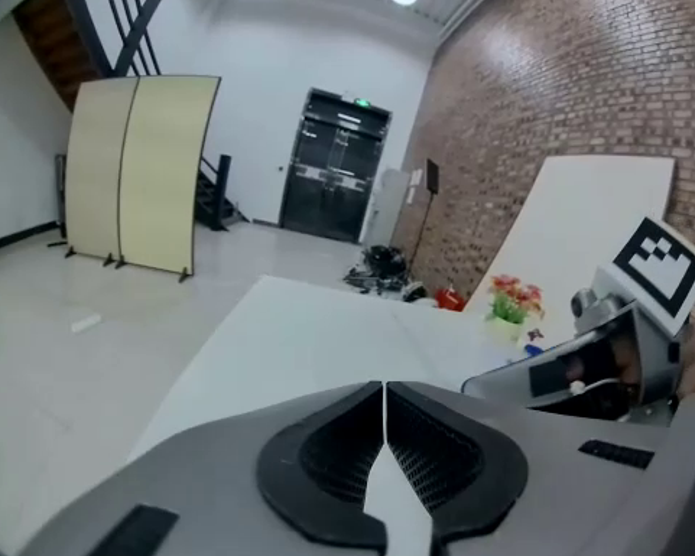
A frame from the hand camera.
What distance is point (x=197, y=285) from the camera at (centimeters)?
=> 188.2 cm
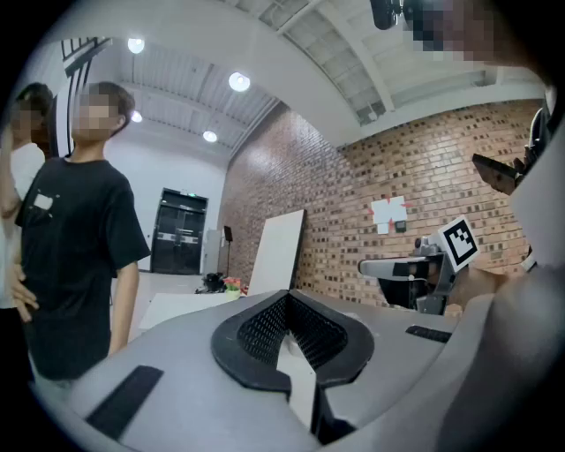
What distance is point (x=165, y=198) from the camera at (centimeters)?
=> 412.9 cm
